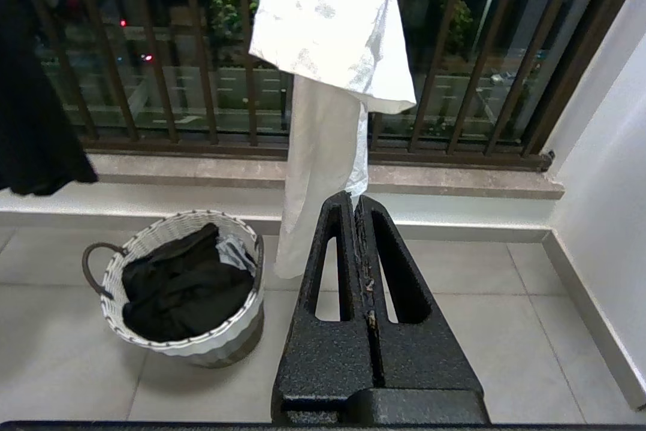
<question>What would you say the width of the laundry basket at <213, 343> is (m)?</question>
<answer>Around 0.370 m</answer>
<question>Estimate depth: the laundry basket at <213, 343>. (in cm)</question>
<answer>Around 84.8 cm</answer>
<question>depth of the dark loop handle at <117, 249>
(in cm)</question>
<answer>Around 92.6 cm</answer>
